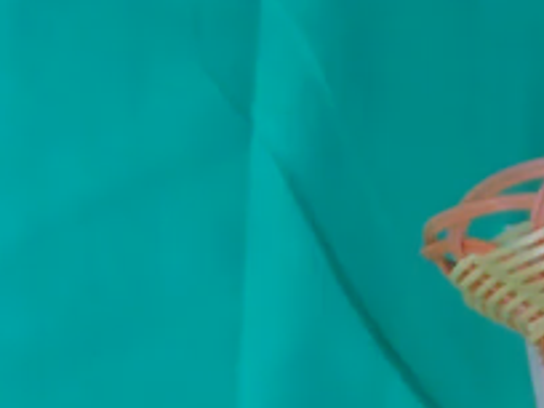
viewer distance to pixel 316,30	423 mm
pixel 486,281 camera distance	338 mm
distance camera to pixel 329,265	428 mm
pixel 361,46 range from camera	425 mm
